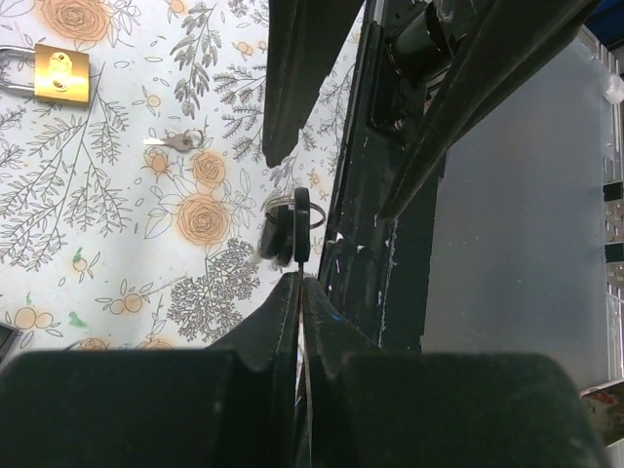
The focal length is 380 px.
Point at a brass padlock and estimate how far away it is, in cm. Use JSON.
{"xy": [61, 70], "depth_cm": 25.1}
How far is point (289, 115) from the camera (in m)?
0.108
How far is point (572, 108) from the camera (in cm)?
62.5
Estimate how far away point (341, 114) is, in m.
0.378
